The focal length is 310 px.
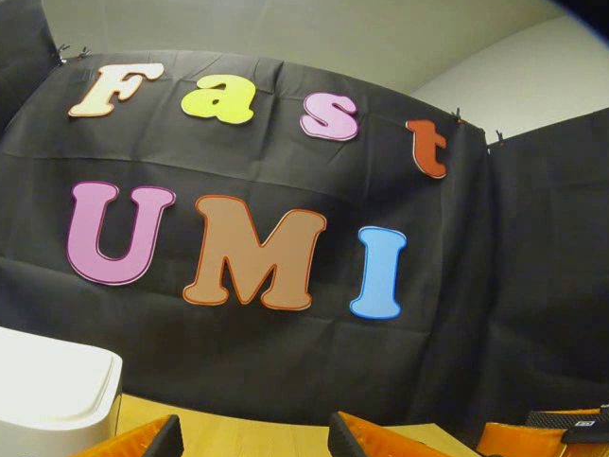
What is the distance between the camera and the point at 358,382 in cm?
67.2

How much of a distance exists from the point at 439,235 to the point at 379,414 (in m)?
0.604

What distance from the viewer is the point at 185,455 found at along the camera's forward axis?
354 mm

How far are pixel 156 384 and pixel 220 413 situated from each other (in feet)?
0.605

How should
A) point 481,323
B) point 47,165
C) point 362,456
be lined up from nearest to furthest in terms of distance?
point 362,456 < point 47,165 < point 481,323

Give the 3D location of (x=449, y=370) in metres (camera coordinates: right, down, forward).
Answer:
(0.441, 0.435, 0.701)

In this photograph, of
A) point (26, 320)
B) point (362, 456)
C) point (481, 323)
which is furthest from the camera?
point (481, 323)

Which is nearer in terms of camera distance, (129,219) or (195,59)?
(129,219)

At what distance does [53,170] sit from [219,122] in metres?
0.505

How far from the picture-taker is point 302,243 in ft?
2.374

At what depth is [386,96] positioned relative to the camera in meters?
0.971

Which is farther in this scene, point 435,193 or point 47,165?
point 435,193

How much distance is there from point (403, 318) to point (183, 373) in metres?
0.586

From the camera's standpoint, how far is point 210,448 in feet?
1.320

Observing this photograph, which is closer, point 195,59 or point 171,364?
point 171,364

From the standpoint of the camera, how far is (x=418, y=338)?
28.29 inches

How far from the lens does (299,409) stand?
24.59 inches

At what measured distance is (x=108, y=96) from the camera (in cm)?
71.5

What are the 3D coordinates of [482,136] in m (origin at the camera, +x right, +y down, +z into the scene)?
(0.721, -0.442, 0.996)

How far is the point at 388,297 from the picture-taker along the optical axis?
2.439 ft

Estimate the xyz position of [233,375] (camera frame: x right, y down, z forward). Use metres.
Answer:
(-0.162, 0.393, 0.614)

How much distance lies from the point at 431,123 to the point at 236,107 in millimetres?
671

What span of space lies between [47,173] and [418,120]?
119.9 centimetres
